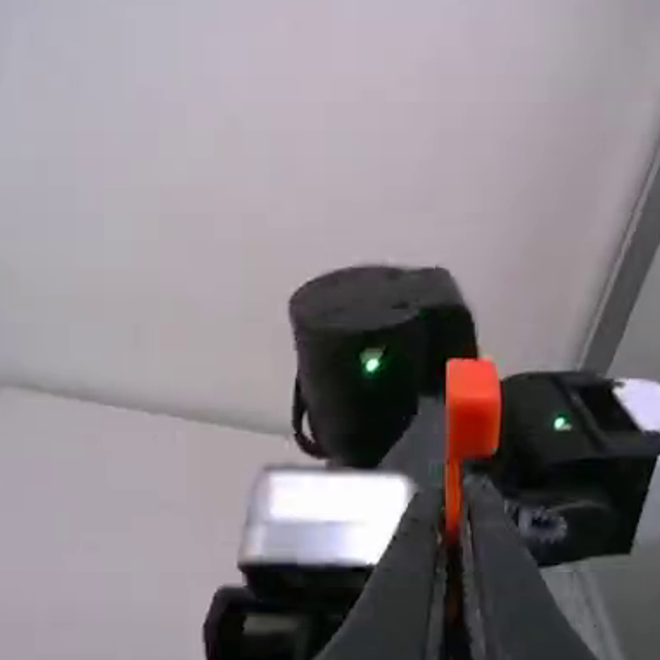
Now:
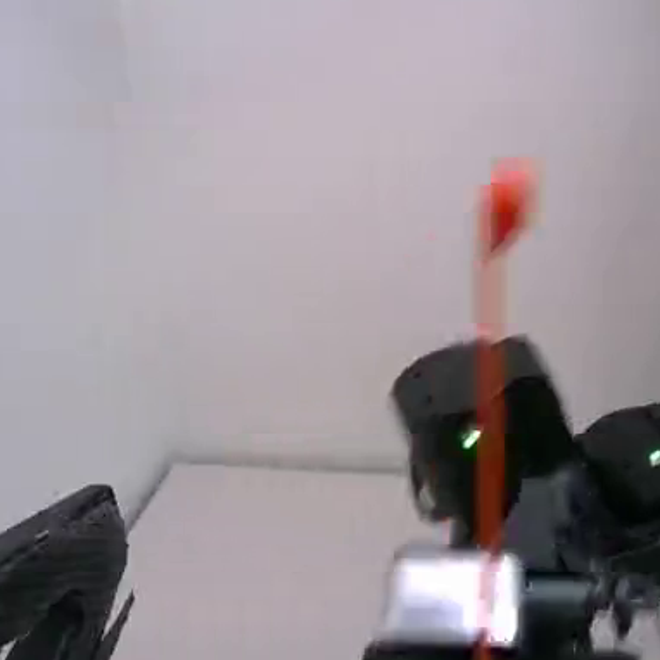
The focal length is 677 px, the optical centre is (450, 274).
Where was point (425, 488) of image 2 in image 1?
moved
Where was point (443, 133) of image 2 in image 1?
[368, 77]
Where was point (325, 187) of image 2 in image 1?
[230, 109]
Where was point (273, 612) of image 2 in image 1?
[95, 562]
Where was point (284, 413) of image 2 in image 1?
[142, 349]
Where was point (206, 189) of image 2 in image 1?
[91, 84]
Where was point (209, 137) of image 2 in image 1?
[105, 26]
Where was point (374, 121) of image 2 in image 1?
[296, 49]
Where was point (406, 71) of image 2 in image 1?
[341, 2]
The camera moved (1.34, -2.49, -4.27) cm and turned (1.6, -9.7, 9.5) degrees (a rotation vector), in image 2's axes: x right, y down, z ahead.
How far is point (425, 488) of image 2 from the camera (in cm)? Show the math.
Match in image 1: it moved, so can't triangulate
Depth by eye ≈ 29.8 cm
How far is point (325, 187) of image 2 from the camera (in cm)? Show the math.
Match in image 1: (230, 109)
Lens distortion: small
With the camera's turn undone = (230, 109) rotated by (-1.6, 9.7, -9.5) degrees = (330, 163)
Disparity in y = 163 - 187 = -24 px
Pixels from centre = 163 - 274 = -111 px
Depth = (focal length * move down - pixels from centre * move ahead) / disparity = (677 * (-2.49) - (-111) * (-4.27)) / (-24) = (-1685.73 - 473.97) / (-24) = -2159.7 / (-24) = 90.0 cm
